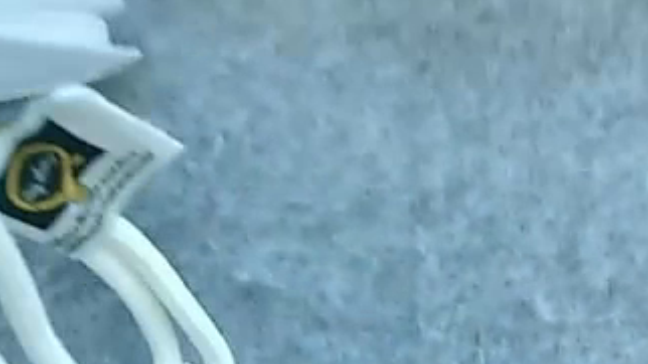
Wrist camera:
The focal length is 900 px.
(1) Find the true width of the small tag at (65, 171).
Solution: About 0.026 m
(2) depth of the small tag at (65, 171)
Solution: About 0.144 m
